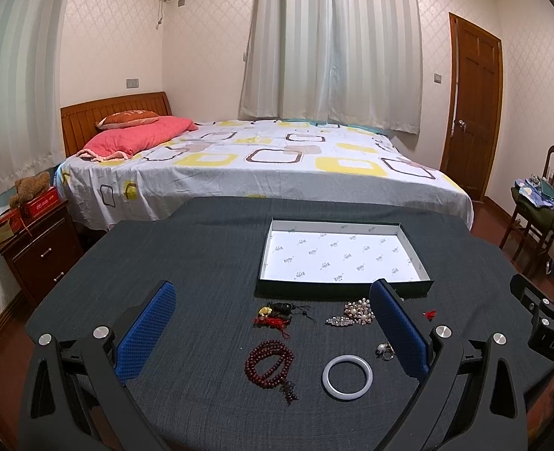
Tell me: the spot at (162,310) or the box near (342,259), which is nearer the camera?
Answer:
The spot at (162,310)
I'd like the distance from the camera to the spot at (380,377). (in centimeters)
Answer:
25.2 cm
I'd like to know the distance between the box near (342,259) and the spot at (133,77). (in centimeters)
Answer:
221.9 cm
